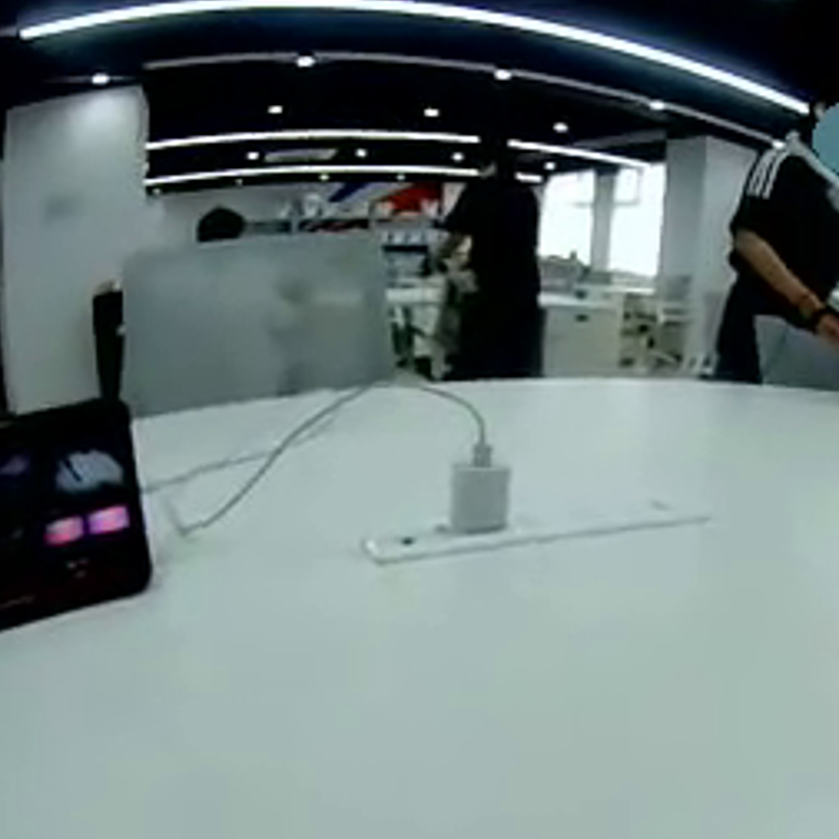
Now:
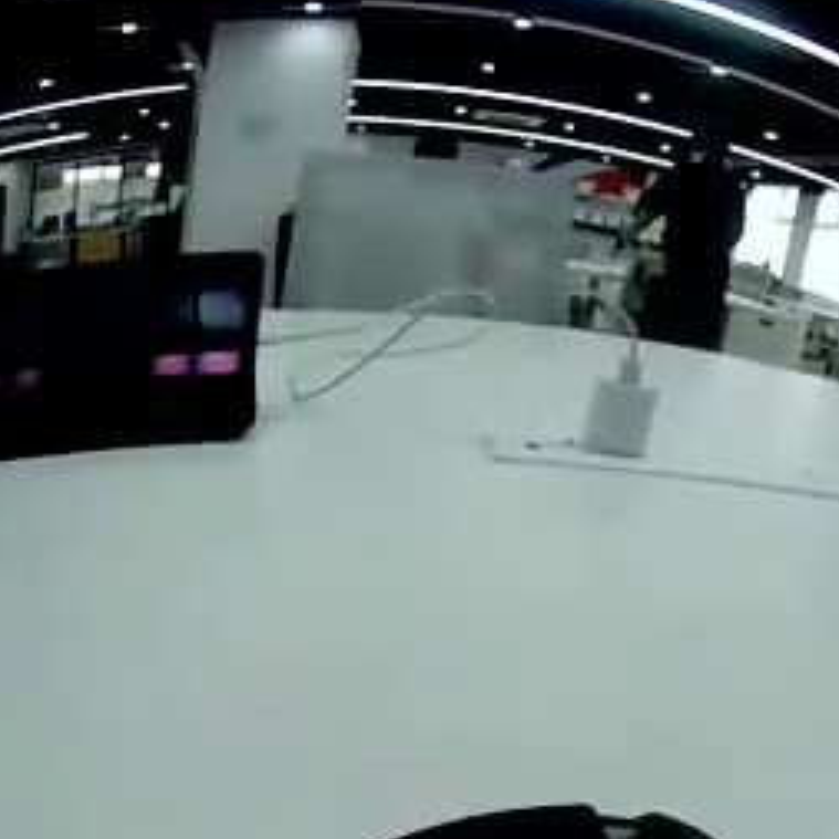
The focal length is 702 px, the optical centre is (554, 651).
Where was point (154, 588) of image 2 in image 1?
[134, 765]
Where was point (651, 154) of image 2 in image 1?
[443, 164]
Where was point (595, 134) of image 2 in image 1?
[387, 155]
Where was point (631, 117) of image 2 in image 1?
[421, 133]
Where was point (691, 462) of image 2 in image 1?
[553, 521]
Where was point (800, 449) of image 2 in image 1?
[644, 472]
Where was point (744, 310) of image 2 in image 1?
[558, 308]
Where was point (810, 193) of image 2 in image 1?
[606, 175]
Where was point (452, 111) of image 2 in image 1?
[244, 157]
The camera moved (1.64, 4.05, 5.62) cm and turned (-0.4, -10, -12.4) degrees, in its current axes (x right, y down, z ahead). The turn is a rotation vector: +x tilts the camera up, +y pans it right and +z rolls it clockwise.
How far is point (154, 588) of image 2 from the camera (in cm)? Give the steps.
Same point in image 1: (134, 765)
Lens distortion: too large to triangulate
Depth by eye ≈ 26.4 cm
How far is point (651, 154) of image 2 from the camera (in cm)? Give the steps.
Same point in image 1: (443, 164)
Lens distortion: too large to triangulate
Depth by eye ≈ 502.4 cm
